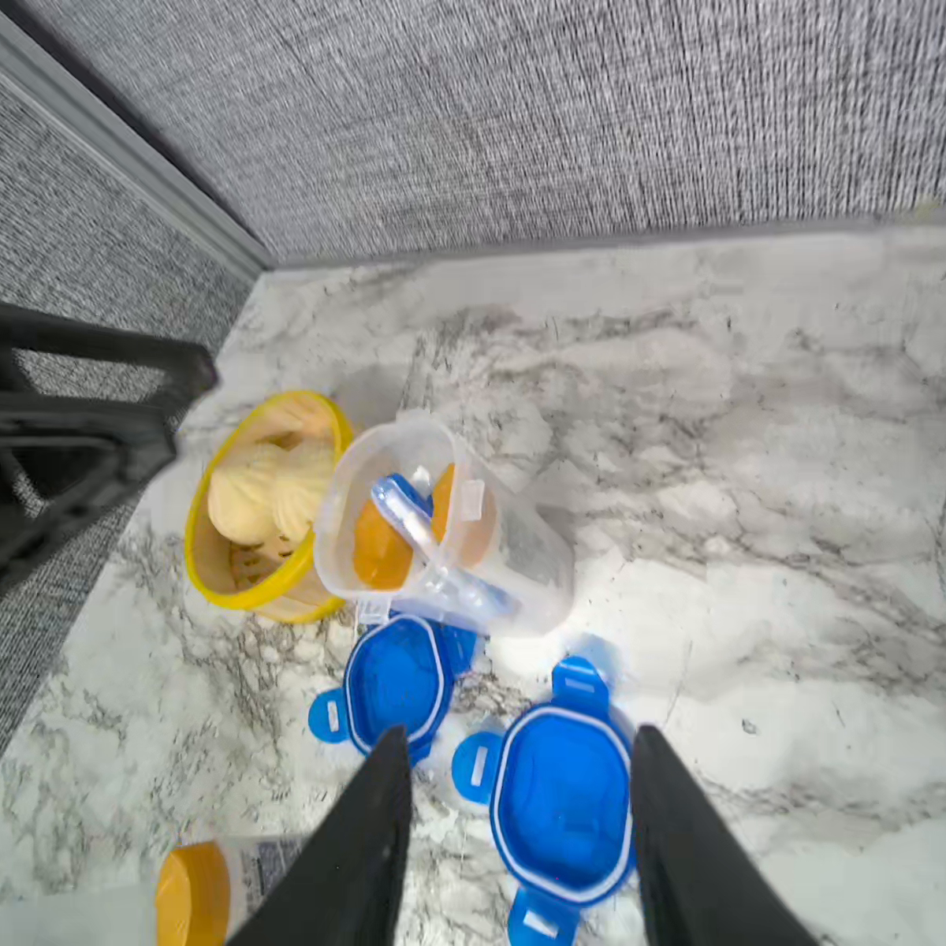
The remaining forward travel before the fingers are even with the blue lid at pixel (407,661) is 20.0 cm.
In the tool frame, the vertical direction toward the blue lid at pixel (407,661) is down.
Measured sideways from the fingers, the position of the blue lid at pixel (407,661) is 8.0 cm left.
